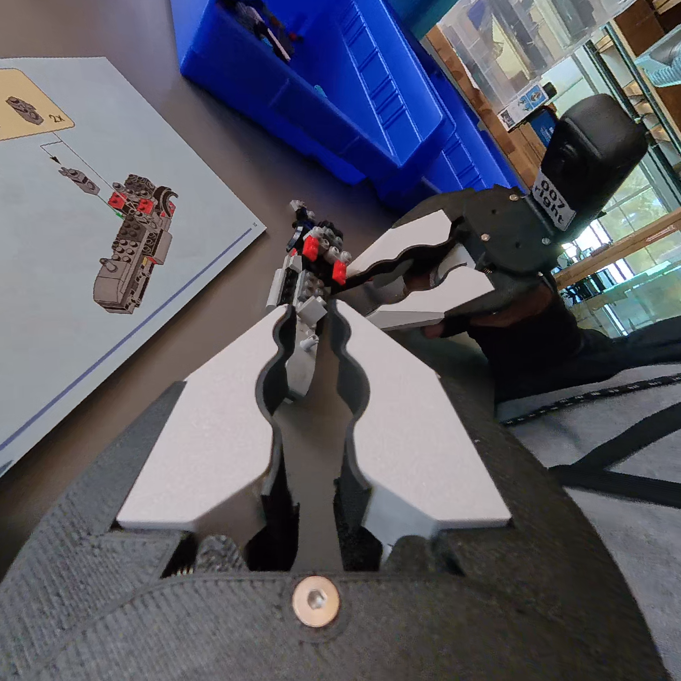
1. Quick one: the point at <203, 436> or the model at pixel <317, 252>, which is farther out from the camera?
The model at pixel <317, 252>, it's more distant.
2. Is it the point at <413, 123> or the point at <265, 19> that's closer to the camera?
The point at <413, 123>.
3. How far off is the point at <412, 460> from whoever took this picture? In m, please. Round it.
Somewhere near 0.08m.
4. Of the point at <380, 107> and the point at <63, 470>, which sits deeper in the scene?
The more distant is the point at <380, 107>.
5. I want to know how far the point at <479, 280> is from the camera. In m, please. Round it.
The camera is 0.27m from the point at <479, 280>.
